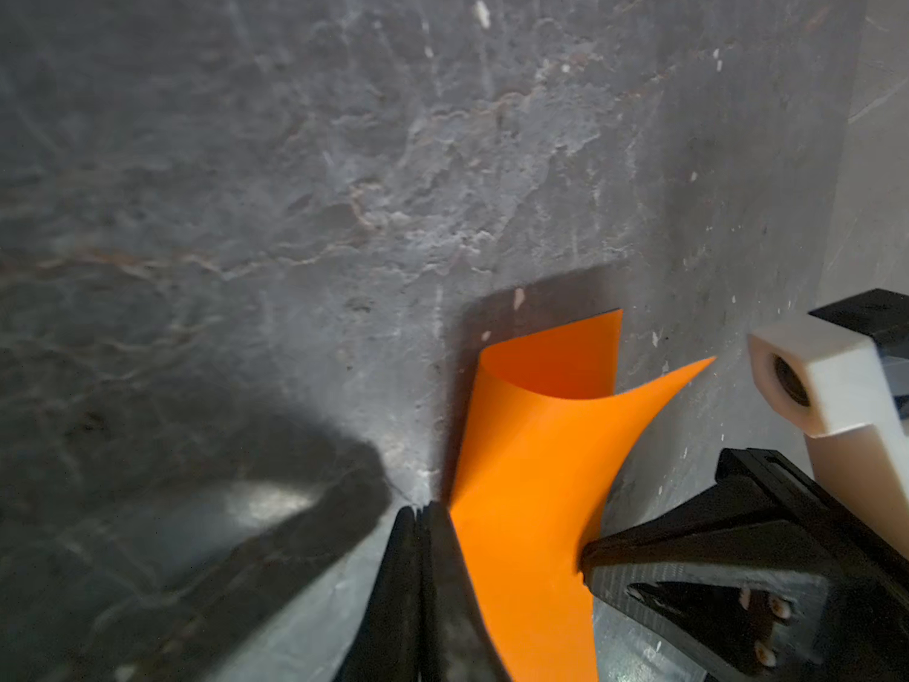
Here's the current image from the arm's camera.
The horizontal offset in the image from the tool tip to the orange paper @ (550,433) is 0.040 m right.
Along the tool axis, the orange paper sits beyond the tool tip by 0.031 m.
